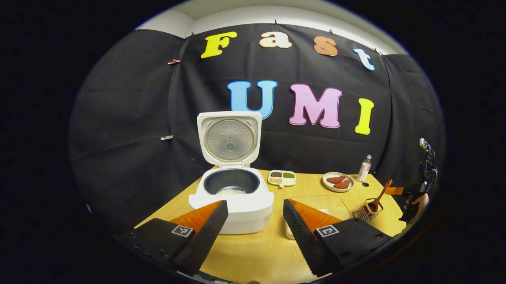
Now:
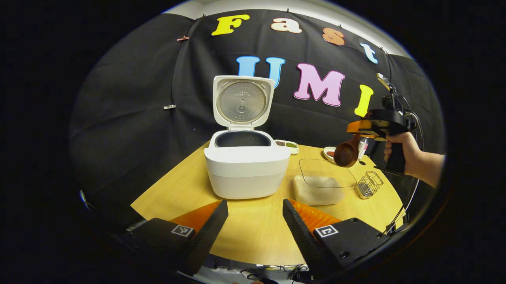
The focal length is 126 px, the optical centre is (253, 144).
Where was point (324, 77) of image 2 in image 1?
[320, 96]
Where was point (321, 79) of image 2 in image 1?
[317, 99]
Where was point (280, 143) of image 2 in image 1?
[277, 173]
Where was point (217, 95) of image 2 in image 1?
[203, 134]
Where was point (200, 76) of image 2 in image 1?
[194, 105]
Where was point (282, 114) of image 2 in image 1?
[279, 142]
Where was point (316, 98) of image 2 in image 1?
[313, 122]
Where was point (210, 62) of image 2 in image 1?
[202, 89]
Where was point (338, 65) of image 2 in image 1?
[334, 79]
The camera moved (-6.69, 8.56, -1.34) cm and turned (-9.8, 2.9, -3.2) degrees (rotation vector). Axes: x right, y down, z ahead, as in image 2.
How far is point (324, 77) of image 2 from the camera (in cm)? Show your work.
In image 1: (320, 96)
Lens distortion: too large to triangulate
Depth ≈ 62.8 cm
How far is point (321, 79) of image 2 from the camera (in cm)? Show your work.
In image 1: (317, 99)
Lens distortion: too large to triangulate
Depth ≈ 64.0 cm
